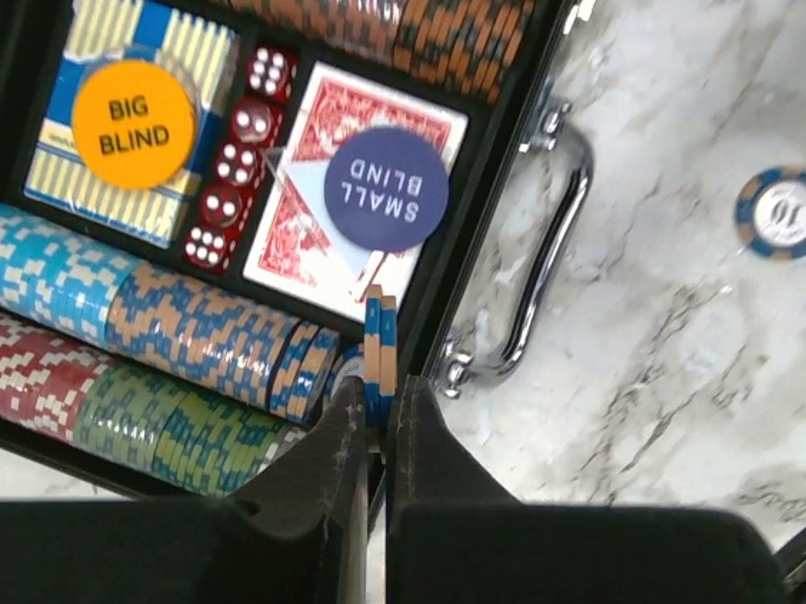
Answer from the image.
Hey, how wide's the orange button? Reply in plain English.
4.9 cm wide.
Give the depth of the orange button relative to the camera. Reply in plain English.
23.5 cm from the camera.
